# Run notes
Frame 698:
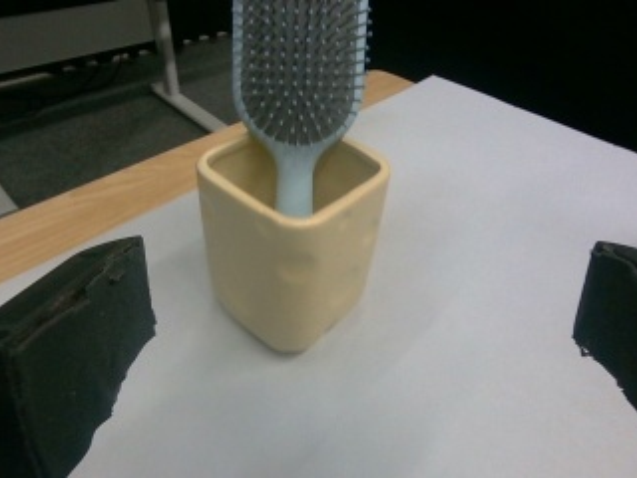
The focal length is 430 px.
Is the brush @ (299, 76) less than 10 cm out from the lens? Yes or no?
no

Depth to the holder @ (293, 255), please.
about 20.4 cm

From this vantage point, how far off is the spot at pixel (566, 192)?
about 42.8 cm

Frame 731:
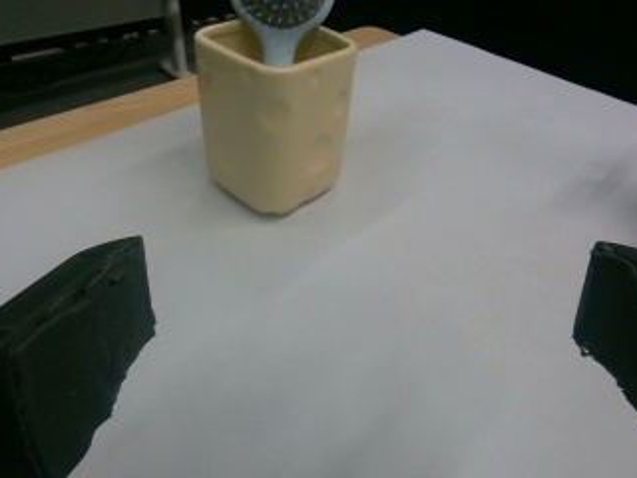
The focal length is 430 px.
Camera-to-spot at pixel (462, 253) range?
about 30.9 cm

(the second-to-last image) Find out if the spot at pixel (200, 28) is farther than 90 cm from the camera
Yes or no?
yes

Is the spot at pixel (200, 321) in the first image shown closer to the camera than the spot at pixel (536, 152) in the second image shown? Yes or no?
yes

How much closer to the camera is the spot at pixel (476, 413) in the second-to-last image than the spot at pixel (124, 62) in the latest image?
170.3 cm

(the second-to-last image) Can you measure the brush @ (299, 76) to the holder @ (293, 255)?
about 9.1 cm

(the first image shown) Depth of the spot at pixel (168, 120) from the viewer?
about 172.8 cm

